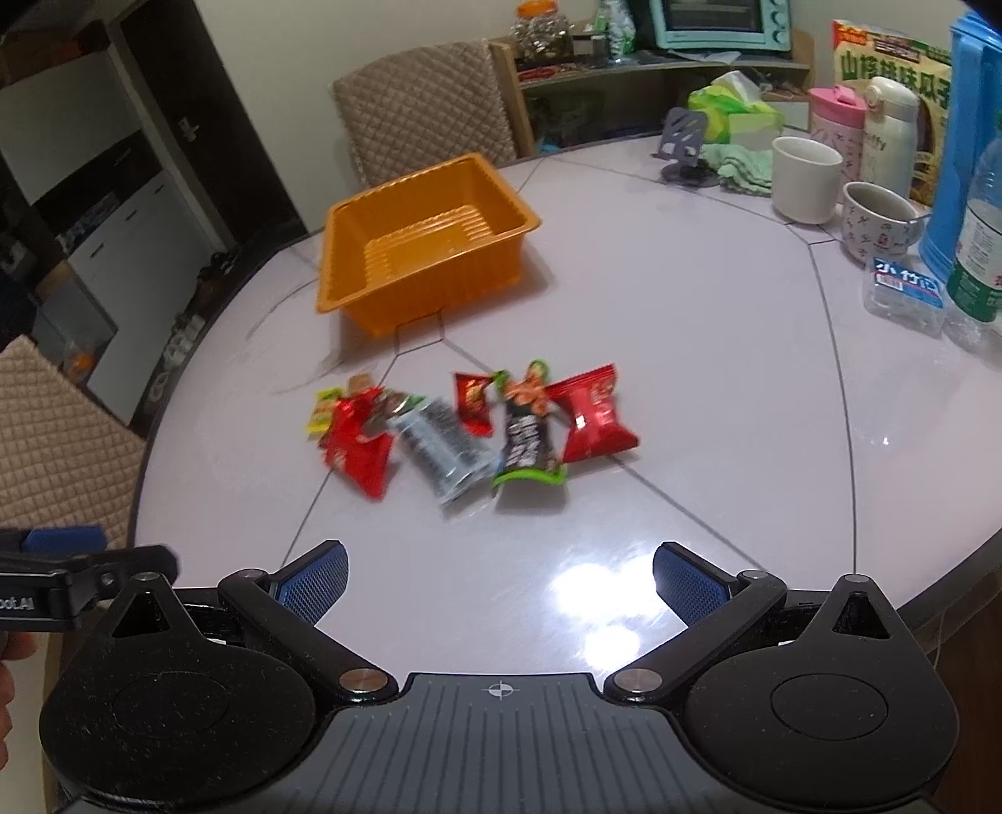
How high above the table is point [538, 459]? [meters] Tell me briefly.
Relative to the table, the height of point [538, 459] is 0.028 m.
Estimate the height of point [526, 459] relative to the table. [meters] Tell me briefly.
Measured up from the table, point [526, 459] is at 0.030 m.
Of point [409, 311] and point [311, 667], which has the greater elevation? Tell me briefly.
Of point [409, 311] and point [311, 667], point [311, 667] is higher.
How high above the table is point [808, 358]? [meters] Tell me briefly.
Point [808, 358] is 0.000 m above the table.
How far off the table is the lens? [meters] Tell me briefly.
The lens's height over the table is 0.268 m.
